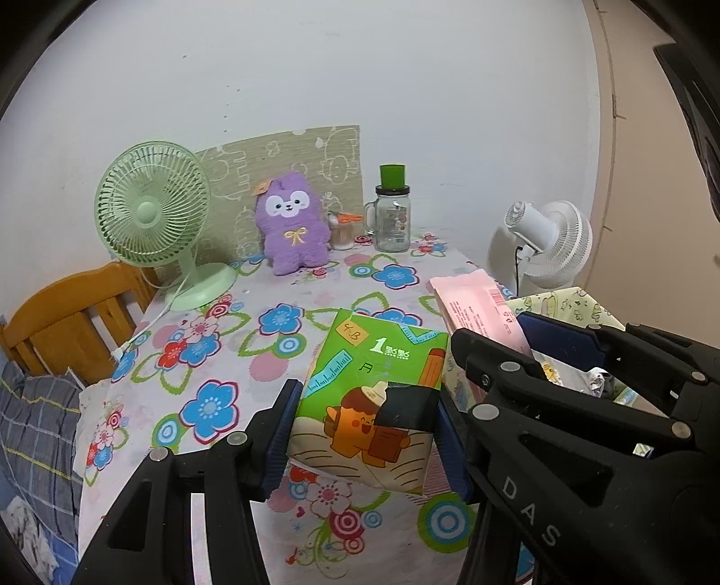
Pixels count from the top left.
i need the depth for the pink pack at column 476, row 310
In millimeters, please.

The range from the camera to the pink pack at column 476, row 310 is 140 millimeters.

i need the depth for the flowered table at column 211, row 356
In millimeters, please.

The range from the camera to the flowered table at column 211, row 356 is 356 millimeters.

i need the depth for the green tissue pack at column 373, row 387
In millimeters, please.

The range from the camera to the green tissue pack at column 373, row 387 is 102 millimeters.

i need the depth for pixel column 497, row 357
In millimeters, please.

The range from the camera to pixel column 497, row 357 is 97 millimeters.

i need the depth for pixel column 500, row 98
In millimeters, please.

The range from the camera to pixel column 500, row 98 is 551 millimeters.

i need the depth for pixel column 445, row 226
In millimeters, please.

The range from the camera to pixel column 445, row 226 is 751 millimeters.

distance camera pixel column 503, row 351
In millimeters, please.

The distance between the lens and pixel column 503, row 351 is 95 millimeters.

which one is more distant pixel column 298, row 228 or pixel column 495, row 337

Checking pixel column 298, row 228 against pixel column 495, row 337, the farther from the camera turns out to be pixel column 298, row 228.

